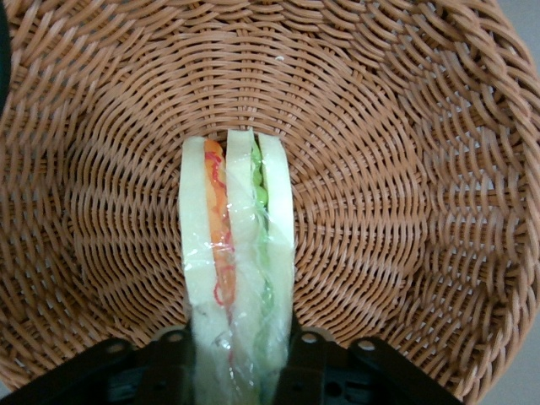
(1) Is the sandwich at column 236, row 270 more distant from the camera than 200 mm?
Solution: nope
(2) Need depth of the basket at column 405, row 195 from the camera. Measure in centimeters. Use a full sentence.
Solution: The camera is separated from the basket at column 405, row 195 by 18.6 cm.
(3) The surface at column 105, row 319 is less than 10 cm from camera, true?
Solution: nope
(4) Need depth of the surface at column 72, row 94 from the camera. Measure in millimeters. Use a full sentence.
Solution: The depth of the surface at column 72, row 94 is 175 mm.
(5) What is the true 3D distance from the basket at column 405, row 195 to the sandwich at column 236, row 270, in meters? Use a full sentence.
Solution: The sandwich at column 236, row 270 lies at a distance from the basket at column 405, row 195 of about 0.111 m.
